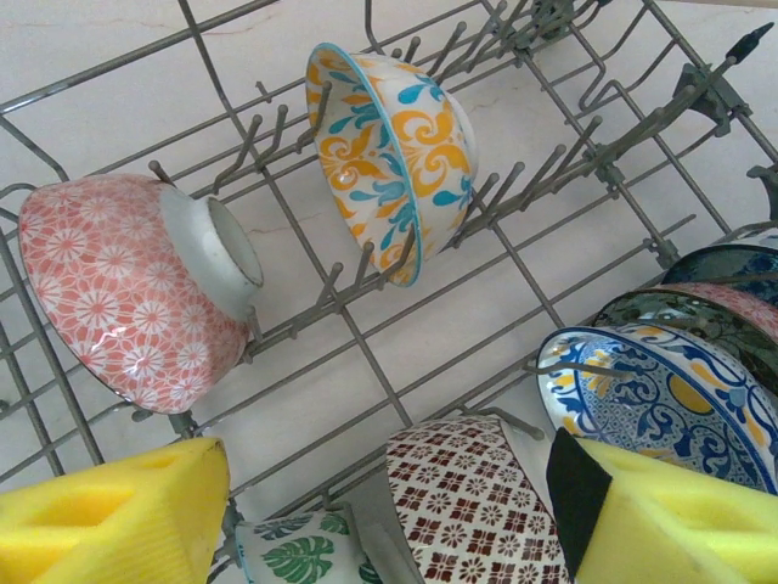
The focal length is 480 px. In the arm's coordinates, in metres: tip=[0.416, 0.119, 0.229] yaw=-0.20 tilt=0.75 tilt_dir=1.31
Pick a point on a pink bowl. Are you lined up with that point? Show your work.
Pink bowl: pixel (116, 286)
Where the gripper would land if it went straight down: (371, 441)
Gap right in the picture: about -0.095 m
Gap up in the picture: about 0.054 m
Picture right, in the arm's axes = (cos(yaw), sin(yaw)) = (cos(-0.20), sin(-0.20)) = (0.980, -0.199)
Picture up, in the arm's axes = (-sin(yaw), cos(yaw)) = (0.199, 0.980)
Move = gap right * picture right + gap up * picture up = -0.095 * (0.980, -0.199) + 0.054 * (0.199, 0.980) = (-0.082, 0.072) m
Target = tip + move = (0.416, 0.119) + (-0.082, 0.072) = (0.334, 0.191) m
Distance to move = sqrt((-0.082)^2 + 0.072^2) = 0.109 m
Lined up (within 0.02 m)? 0.109 >= 0.02, so no
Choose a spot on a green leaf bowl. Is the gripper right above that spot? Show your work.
Green leaf bowl: pixel (298, 554)
Where the gripper would land if it went straight down: (371, 441)
Gap right in the picture: about -0.030 m
Gap up in the picture: about -0.041 m
Picture right, in the arm's axes = (cos(yaw), sin(yaw)) = (cos(-0.20), sin(-0.20)) = (0.980, -0.199)
Picture up, in the arm's axes = (-sin(yaw), cos(yaw)) = (0.199, 0.980)
Move = gap right * picture right + gap up * picture up = -0.030 * (0.980, -0.199) + (-0.041) * (0.199, 0.980) = (-0.038, -0.034) m
Target = tip + move = (0.416, 0.119) + (-0.038, -0.034) = (0.378, 0.085) m
Distance to move = sqrt((-0.038)^2 + (-0.034)^2) = 0.051 m
Lined up (within 0.02 m)? 0.051 >= 0.02, so no
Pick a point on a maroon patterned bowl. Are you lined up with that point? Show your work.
Maroon patterned bowl: pixel (486, 499)
Where the gripper would land if it went straight down: (371, 441)
Gap right in the picture: about 0.039 m
Gap up in the picture: about -0.019 m
Picture right, in the arm's axes = (cos(yaw), sin(yaw)) = (cos(-0.20), sin(-0.20)) = (0.980, -0.199)
Picture up, in the arm's axes = (-sin(yaw), cos(yaw)) = (0.199, 0.980)
Move = gap right * picture right + gap up * picture up = 0.039 * (0.980, -0.199) + (-0.019) * (0.199, 0.980) = (0.034, -0.026) m
Target = tip + move = (0.416, 0.119) + (0.034, -0.026) = (0.450, 0.093) m
Distance to move = sqrt(0.034^2 + (-0.026)^2) = 0.043 m
Lined up (within 0.02 m)? 0.043 >= 0.02, so no
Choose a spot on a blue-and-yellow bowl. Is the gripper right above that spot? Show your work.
Blue-and-yellow bowl: pixel (650, 394)
Where the gripper would land if it went straight down: (371, 441)
Gap right in the picture: about 0.150 m
Gap up in the picture: about 0.025 m
Picture right, in the arm's axes = (cos(yaw), sin(yaw)) = (cos(-0.20), sin(-0.20)) = (0.980, -0.199)
Picture up, in the arm's axes = (-sin(yaw), cos(yaw)) = (0.199, 0.980)
Move = gap right * picture right + gap up * picture up = 0.150 * (0.980, -0.199) + 0.025 * (0.199, 0.980) = (0.152, -0.005) m
Target = tip + move = (0.416, 0.119) + (0.152, -0.005) = (0.568, 0.114) m
Distance to move = sqrt(0.152^2 + (-0.005)^2) = 0.152 m
Lined up (within 0.02 m)? 0.152 >= 0.02, so no
